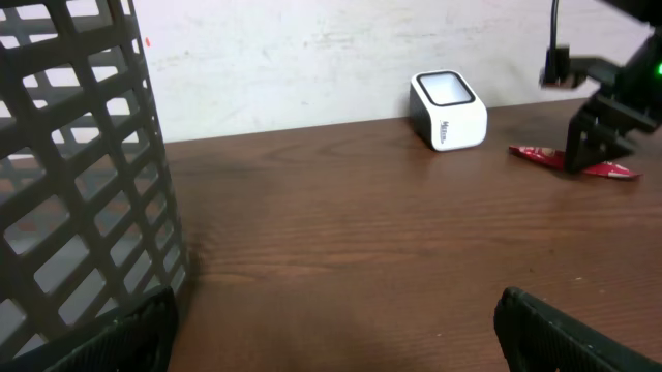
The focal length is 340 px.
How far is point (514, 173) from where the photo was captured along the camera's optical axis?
45.0 centimetres

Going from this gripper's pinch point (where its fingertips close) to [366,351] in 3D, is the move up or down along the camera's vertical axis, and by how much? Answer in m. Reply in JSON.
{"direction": "down", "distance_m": 0.093}

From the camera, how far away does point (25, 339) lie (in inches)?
5.19

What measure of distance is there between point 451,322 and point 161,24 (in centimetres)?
55.0

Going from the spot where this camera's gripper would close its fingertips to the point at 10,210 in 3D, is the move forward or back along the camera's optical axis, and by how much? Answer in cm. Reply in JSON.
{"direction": "forward", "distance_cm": 2.7}

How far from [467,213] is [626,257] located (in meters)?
0.15

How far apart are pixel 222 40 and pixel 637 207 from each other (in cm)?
59.2

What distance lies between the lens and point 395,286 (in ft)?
1.00

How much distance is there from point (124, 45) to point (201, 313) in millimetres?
219

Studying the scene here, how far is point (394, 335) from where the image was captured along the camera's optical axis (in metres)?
0.27

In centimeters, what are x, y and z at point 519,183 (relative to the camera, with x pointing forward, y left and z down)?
(42.8, -23.9, -0.4)

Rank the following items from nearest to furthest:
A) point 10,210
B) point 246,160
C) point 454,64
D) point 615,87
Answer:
1. point 10,210
2. point 615,87
3. point 246,160
4. point 454,64

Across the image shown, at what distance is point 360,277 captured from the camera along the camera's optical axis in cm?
31.6

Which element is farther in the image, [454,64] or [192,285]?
[454,64]

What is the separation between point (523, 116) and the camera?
0.60 meters

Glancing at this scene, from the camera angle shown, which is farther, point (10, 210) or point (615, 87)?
point (615, 87)

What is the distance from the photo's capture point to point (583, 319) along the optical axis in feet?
0.87

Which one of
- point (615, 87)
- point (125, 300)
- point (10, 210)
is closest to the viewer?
point (10, 210)

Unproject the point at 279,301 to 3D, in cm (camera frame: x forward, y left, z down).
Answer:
(29.8, 4.7, 10.2)

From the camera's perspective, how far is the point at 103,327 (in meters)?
0.07

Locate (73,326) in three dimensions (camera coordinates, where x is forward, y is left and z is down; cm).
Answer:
(15.5, 12.1, 6.5)

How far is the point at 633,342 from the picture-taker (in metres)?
0.25

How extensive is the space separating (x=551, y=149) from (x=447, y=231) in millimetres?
265

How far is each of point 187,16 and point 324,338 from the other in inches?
19.25

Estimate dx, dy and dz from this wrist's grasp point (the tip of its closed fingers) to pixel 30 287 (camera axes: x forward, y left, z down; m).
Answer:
(0.036, 0.118, 0.006)

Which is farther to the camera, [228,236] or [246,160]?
[246,160]

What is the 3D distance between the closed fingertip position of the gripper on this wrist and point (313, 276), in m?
0.23
